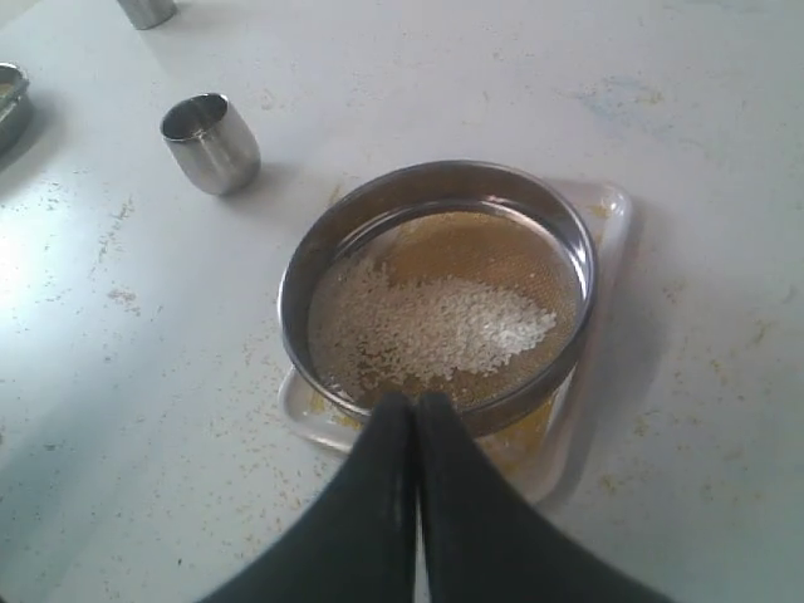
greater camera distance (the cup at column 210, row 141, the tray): The cup
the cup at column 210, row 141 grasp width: 6.7cm
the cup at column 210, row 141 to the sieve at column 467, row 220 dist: 22.8cm
